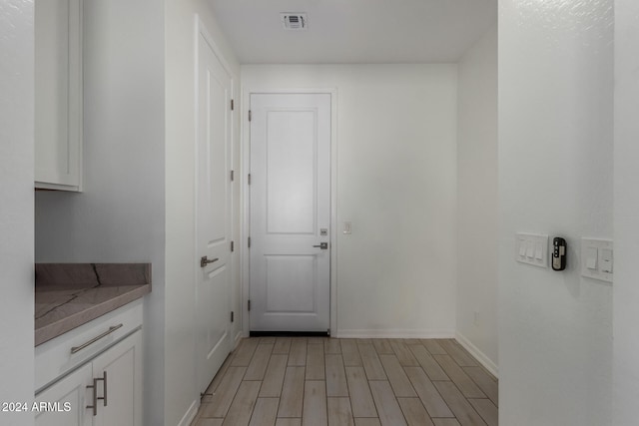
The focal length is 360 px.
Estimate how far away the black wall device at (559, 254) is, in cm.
115.5
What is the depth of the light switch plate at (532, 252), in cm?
129.2
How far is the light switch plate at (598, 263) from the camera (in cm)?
102.7
